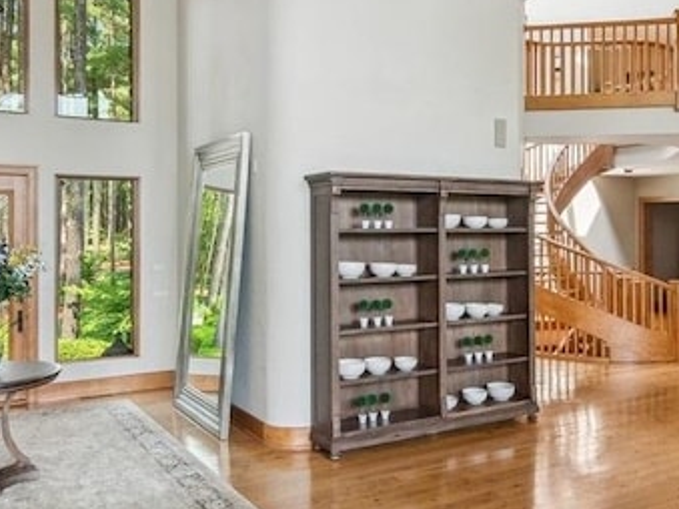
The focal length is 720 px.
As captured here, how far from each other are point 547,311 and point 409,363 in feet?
12.9

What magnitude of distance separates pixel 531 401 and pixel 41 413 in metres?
4.09

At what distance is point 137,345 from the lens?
23.9ft

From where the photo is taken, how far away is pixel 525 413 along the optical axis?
5.65 metres

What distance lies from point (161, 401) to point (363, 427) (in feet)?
8.11

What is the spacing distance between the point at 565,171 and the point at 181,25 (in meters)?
6.02

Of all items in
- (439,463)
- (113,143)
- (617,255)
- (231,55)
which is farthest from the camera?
(617,255)

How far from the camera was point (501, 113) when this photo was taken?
19.3 ft

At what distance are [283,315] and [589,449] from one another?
7.66 ft

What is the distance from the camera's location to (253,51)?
17.8 feet

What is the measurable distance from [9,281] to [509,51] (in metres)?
4.16

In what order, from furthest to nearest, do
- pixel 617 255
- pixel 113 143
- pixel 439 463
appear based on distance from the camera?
pixel 617 255 → pixel 113 143 → pixel 439 463

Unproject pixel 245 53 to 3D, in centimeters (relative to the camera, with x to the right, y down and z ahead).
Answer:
(-73, -158, 559)

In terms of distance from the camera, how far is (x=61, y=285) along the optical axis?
23.0 ft

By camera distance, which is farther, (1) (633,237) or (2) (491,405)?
(1) (633,237)

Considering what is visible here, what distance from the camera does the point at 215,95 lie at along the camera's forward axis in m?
6.26

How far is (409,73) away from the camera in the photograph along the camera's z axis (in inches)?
214

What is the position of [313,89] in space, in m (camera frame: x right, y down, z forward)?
(-0.18, -1.18, 5.08)

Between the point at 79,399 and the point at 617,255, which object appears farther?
the point at 617,255

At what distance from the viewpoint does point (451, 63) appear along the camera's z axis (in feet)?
18.4

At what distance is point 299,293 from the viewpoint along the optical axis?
5.18m

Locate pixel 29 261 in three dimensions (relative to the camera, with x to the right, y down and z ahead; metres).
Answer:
(-1.94, 0.03, 4.69)
